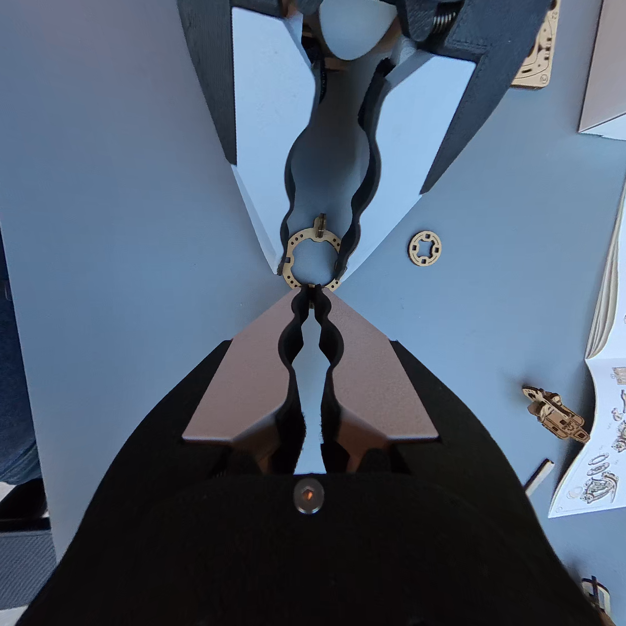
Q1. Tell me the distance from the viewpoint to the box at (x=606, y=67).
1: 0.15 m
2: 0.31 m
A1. 1

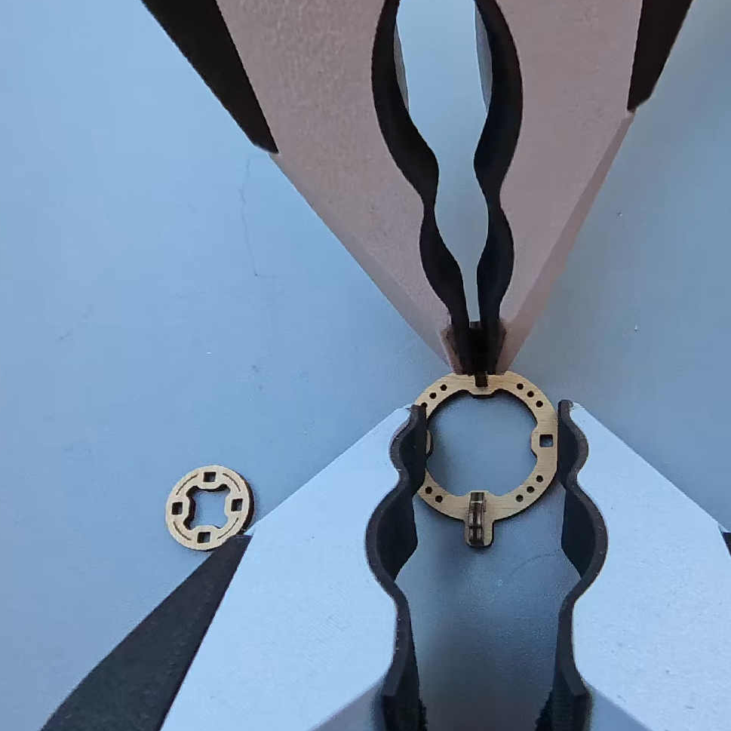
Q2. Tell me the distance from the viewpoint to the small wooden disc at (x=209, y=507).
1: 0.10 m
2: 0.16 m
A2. 2

